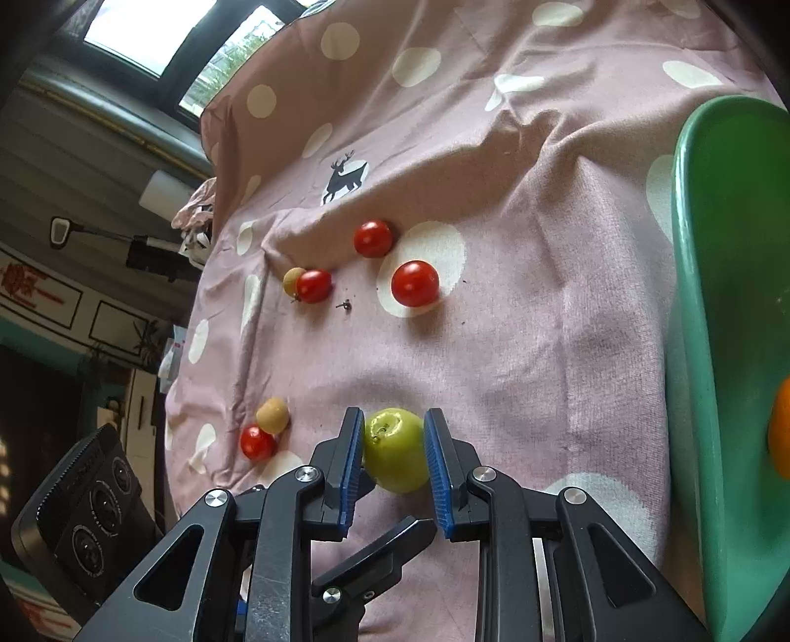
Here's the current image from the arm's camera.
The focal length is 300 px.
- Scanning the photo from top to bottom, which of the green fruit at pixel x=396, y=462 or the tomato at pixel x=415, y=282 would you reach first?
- The tomato
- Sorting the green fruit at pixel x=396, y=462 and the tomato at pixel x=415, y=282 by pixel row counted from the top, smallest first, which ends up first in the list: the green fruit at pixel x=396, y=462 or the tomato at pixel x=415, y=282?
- The tomato
